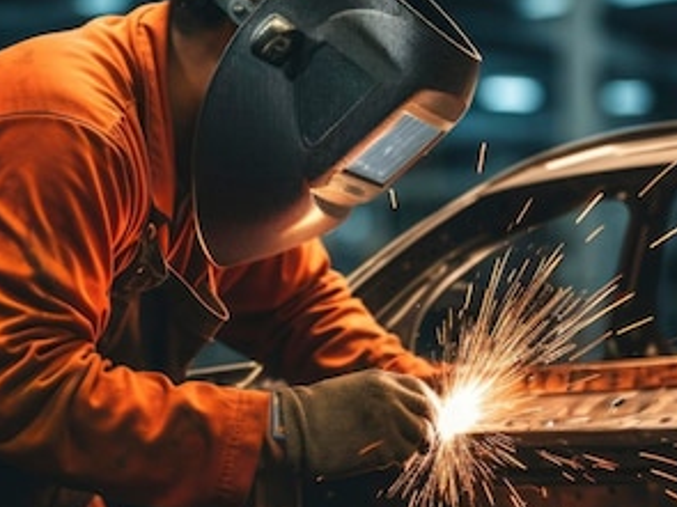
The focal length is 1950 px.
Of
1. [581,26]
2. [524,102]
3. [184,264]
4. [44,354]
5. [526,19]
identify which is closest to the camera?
[44,354]

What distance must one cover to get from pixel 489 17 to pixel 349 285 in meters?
18.2

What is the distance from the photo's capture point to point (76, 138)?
3139mm

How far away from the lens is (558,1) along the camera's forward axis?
20.9 meters

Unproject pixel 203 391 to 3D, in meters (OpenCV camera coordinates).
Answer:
(-0.22, 0.22, 3.19)

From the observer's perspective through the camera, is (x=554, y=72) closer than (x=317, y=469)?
No

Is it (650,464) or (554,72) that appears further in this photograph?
(554,72)

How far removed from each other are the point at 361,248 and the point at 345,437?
1654cm

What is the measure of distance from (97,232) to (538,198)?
1596 mm

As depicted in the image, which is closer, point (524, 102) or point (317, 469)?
point (317, 469)

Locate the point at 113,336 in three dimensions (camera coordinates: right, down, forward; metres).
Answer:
(-0.42, 0.15, 3.69)

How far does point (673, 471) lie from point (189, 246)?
3.36 ft

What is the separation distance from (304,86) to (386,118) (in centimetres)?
16

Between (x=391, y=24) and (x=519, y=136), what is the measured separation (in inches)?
988

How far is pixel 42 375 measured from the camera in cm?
301

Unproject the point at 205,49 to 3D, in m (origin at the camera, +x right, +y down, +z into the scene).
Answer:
(-0.23, -0.36, 3.46)

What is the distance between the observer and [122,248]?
339 centimetres

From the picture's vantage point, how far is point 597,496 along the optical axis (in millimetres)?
3350

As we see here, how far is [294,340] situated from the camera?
4.02 metres

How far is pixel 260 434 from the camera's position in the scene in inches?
125

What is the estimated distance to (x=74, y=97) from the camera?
319cm

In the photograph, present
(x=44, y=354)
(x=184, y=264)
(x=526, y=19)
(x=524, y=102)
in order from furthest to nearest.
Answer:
(x=524, y=102), (x=526, y=19), (x=184, y=264), (x=44, y=354)

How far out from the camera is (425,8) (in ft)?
12.0
